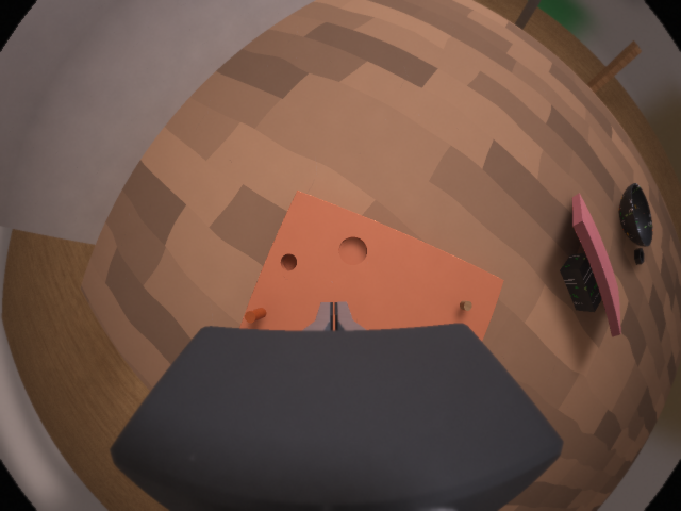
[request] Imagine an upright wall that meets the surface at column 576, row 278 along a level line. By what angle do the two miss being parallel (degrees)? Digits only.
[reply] 1
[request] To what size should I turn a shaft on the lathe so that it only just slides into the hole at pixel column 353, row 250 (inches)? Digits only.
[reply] 1
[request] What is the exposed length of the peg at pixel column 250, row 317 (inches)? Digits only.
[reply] 1
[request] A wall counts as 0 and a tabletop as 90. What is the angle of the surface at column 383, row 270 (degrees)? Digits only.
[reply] 90
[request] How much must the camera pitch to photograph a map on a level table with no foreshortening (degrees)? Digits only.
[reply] 6
